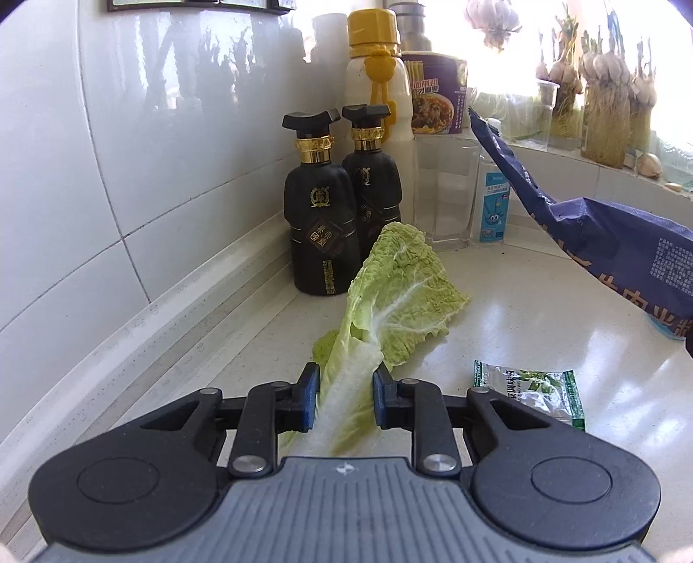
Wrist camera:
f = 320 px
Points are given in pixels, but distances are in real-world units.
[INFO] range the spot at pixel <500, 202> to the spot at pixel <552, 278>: 3.9 inches
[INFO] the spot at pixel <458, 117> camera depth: 13.5 inches
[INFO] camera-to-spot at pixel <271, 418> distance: 2.9 inches
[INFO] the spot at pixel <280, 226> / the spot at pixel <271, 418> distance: 8.7 inches
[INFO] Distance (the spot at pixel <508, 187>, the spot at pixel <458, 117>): 4.9 inches
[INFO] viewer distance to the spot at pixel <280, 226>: 10.7 inches
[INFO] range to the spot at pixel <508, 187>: 11.5 inches
